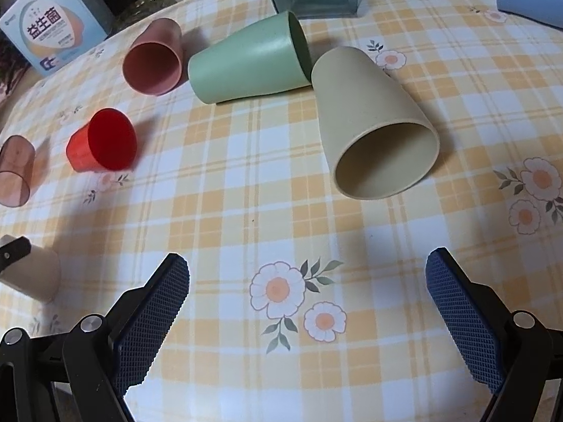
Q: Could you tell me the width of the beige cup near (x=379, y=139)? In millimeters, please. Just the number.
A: 63
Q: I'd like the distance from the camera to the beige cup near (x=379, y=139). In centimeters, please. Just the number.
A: 22.8
